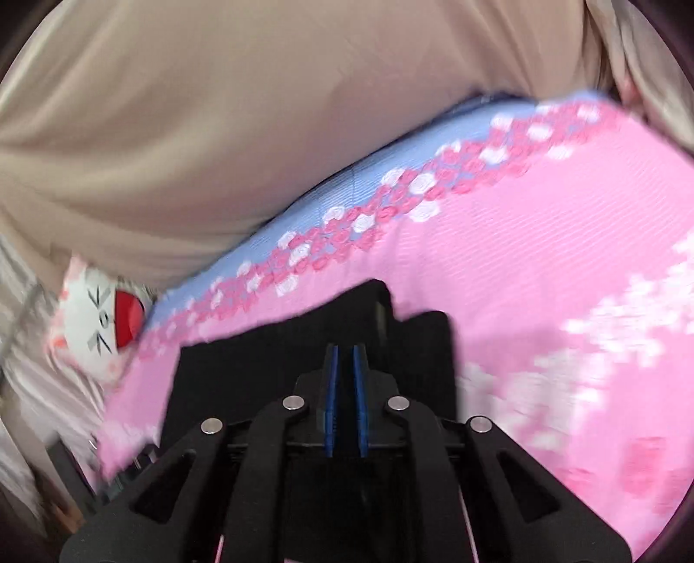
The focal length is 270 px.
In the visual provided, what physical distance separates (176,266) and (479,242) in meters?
0.64

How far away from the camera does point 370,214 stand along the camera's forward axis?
0.31 metres

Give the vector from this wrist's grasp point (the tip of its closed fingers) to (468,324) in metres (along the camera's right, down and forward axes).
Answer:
(0.081, -0.008, 0.034)

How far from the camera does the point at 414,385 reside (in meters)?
0.15

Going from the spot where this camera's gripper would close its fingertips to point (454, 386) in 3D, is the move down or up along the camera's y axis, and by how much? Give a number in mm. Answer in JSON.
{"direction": "down", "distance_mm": 26}

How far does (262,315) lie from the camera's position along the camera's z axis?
0.31 metres

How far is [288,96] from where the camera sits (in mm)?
271

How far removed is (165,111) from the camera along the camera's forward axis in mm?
246

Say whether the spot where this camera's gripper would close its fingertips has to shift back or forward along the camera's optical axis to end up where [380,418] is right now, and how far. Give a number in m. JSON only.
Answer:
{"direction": "back", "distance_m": 0.055}

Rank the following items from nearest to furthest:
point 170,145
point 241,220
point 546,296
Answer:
point 546,296
point 170,145
point 241,220

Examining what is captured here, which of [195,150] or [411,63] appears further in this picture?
[195,150]

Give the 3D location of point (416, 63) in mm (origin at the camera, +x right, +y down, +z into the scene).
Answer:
(95, -291, 258)

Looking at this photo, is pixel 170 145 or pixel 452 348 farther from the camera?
pixel 170 145

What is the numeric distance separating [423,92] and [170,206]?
449 mm

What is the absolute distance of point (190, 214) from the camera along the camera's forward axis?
1.360 feet

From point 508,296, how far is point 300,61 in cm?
33.0

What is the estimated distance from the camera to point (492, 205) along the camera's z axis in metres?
0.21

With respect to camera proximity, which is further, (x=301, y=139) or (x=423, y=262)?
(x=301, y=139)

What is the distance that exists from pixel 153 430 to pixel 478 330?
46.8cm

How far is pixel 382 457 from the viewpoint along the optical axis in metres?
0.06

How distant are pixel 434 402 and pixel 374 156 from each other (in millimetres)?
373

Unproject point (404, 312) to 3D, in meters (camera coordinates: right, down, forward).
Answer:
(0.046, 0.024, 0.201)

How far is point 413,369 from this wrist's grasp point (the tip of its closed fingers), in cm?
5.4

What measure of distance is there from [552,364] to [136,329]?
0.94 m

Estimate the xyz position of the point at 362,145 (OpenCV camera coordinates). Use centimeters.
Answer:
(2.8, -21.2, 37.7)

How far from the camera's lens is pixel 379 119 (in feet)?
1.10

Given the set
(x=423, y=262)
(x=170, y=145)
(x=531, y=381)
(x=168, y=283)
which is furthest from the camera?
(x=168, y=283)
